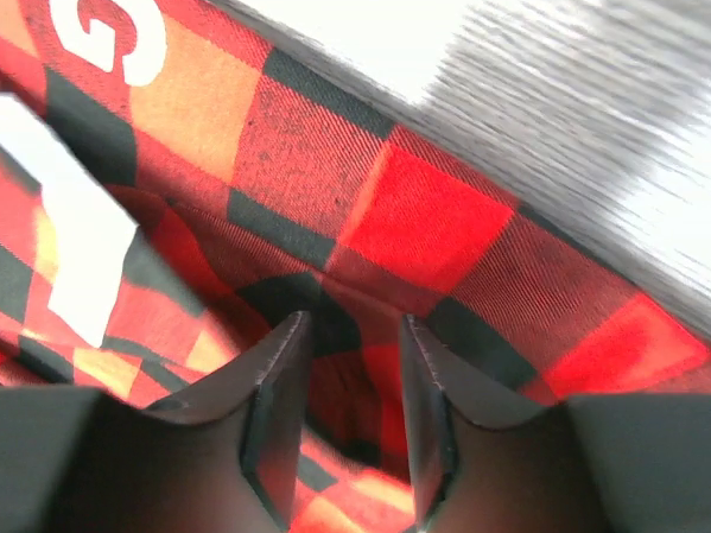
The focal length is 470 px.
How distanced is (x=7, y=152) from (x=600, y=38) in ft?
0.597

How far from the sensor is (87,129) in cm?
16.1

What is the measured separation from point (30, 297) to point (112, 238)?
0.247ft

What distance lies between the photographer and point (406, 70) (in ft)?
0.402

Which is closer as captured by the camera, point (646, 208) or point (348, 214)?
point (646, 208)

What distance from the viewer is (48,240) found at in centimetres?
17.1

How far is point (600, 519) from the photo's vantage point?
30 mm

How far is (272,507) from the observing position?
0.275 feet

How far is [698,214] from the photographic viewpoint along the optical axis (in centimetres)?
11.5

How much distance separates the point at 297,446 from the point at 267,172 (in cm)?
8.0

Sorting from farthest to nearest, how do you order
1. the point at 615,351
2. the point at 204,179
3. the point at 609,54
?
1. the point at 204,179
2. the point at 615,351
3. the point at 609,54

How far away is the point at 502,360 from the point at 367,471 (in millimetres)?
78

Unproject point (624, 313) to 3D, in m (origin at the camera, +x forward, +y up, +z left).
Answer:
(0.126, -0.013, -0.074)

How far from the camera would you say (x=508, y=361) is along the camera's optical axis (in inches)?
5.84

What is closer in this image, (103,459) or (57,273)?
(103,459)

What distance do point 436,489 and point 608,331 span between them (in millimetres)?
82

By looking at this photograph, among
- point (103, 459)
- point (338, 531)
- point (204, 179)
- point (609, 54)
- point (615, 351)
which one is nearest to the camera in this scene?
point (103, 459)

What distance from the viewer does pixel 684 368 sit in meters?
0.125

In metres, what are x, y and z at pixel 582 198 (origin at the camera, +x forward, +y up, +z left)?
(0.123, 0.018, -0.061)

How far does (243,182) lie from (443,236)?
0.214 ft

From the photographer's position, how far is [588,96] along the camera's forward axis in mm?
110

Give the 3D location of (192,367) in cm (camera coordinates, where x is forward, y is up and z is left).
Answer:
(19.0, -4.1, 6.6)

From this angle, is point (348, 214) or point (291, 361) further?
point (348, 214)
